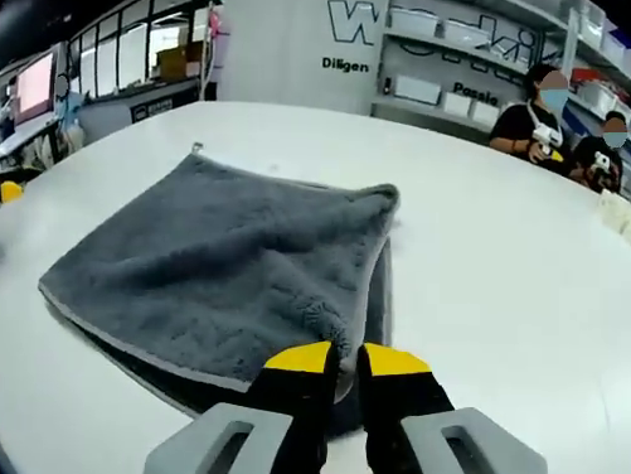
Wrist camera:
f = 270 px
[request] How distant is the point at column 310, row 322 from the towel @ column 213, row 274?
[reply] Close to 10.5 centimeters.
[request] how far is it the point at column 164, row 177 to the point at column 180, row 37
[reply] Around 403.6 centimeters, point to point.
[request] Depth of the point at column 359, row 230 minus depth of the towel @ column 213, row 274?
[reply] That's about 5.9 centimeters.
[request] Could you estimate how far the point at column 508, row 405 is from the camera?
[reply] Estimated at 14.4 centimeters.
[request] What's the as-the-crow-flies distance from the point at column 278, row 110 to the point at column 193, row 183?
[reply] That's roughly 61.3 centimeters.
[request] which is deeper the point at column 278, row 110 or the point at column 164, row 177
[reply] The point at column 278, row 110 is farther.
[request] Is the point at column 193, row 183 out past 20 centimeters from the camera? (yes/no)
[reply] yes
